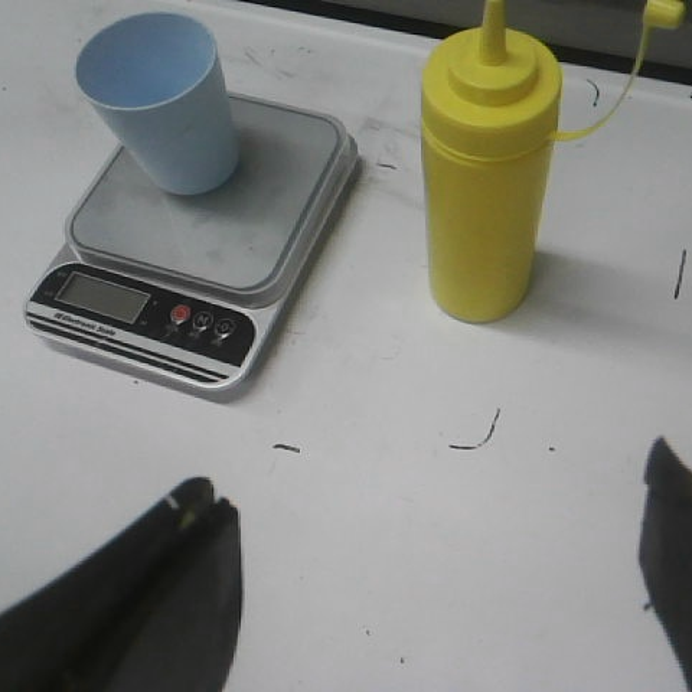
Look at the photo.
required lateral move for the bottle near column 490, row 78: right
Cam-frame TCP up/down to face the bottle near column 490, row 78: up
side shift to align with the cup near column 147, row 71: 16.3 centimetres to the left
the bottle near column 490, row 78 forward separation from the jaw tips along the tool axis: 20.8 centimetres
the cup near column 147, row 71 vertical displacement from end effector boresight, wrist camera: 6.5 centimetres up
